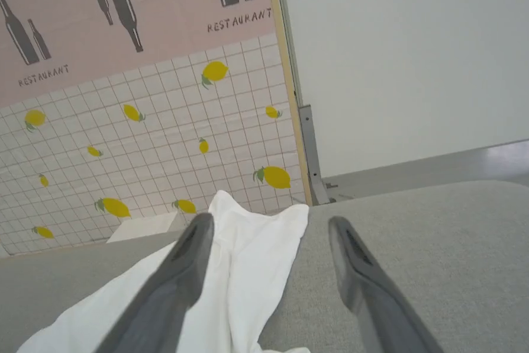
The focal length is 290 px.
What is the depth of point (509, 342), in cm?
22.5
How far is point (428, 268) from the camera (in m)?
0.298
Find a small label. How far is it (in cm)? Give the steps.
Pixel: (222, 24)
Edges: (207, 28), (271, 12)
Apparent size = √((271 − 207)² + (28 − 12)²) = 66 px
True size ≈ 17.1 cm
Depth = focal length × true size / apparent size = 290 × 17.1 / 66 = 75.1 cm
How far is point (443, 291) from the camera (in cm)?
27.1
